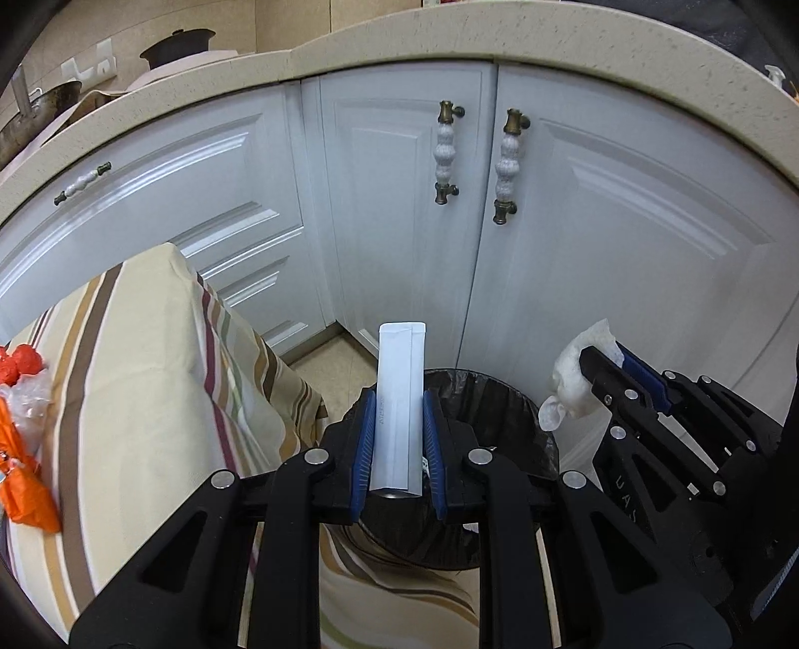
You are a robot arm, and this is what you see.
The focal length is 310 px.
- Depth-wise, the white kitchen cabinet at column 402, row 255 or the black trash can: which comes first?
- The black trash can
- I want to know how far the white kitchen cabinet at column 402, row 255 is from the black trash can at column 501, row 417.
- 28.6 cm
